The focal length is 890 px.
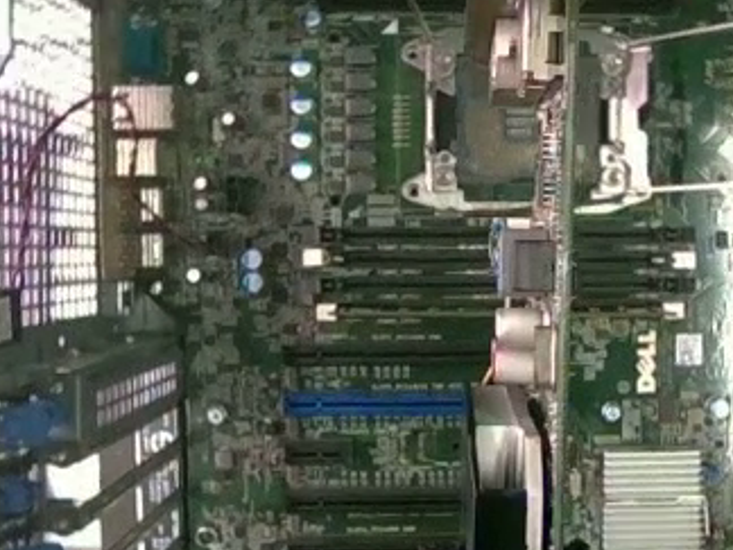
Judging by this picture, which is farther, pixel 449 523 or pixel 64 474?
pixel 449 523

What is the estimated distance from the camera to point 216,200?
375 mm

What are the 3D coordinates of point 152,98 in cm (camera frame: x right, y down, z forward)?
(-7.9, -6.6, 34.7)

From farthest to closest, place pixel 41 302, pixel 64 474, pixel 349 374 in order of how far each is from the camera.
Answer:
pixel 349 374 > pixel 41 302 > pixel 64 474

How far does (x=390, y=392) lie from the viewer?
1.218 ft

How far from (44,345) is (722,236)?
0.26 m

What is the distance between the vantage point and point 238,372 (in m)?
0.38

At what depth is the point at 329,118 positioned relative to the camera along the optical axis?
371mm

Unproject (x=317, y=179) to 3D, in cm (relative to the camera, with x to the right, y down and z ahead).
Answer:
(-1.9, -3.9, 37.2)

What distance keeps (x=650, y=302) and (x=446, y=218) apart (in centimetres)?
9.1

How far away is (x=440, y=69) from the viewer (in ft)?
1.19

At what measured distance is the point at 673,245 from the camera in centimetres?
35.7

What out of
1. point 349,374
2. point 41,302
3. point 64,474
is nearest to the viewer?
point 64,474

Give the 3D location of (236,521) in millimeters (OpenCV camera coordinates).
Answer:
(-54, 104, 380)

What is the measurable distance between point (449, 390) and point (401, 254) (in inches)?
2.34

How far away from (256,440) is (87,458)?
0.11 metres

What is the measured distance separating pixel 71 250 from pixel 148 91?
0.07 metres

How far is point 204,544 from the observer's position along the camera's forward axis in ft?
1.25

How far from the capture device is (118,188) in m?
0.36

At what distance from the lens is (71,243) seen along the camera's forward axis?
32.0cm

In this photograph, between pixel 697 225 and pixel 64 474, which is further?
pixel 697 225

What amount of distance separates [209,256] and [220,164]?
38 millimetres

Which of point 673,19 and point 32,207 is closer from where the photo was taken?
point 32,207
